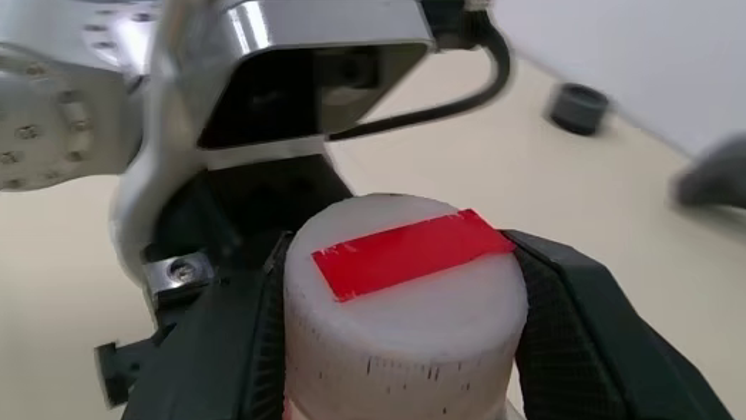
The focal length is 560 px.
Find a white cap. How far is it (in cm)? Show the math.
Pixel: (399, 370)
Endpoints: (286, 327), (521, 327)
Apparent size = 521 - 286 = 235 px
True size ≈ 3.4 cm
Depth = focal length × true size / apparent size = 560 × 3.4 / 235 = 8.1 cm
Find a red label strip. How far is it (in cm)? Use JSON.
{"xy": [377, 261], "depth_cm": 8.6}
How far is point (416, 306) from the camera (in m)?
0.080
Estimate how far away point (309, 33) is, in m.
0.097
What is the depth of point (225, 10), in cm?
9.7
